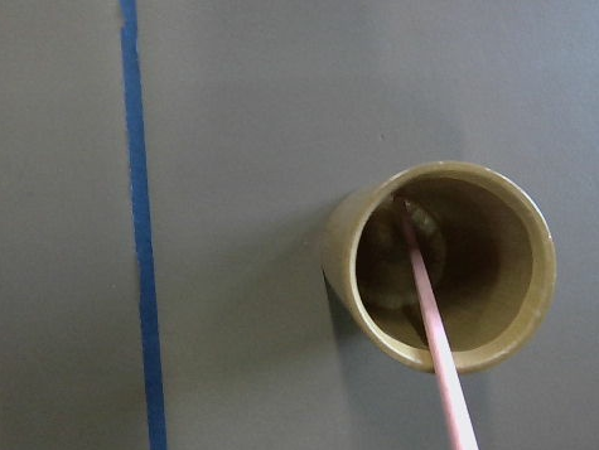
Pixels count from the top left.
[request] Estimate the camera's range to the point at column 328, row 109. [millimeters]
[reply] About 348 mm.
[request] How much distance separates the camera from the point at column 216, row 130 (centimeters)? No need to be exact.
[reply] Around 35 cm.
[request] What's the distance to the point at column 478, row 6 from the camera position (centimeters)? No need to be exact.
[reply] It's 35 cm away.
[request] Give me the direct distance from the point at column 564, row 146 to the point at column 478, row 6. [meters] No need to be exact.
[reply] That's roughly 0.10 m.
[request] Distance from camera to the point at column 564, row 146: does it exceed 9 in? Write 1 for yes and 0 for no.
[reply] 1
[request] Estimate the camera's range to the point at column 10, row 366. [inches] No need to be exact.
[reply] About 13 in.
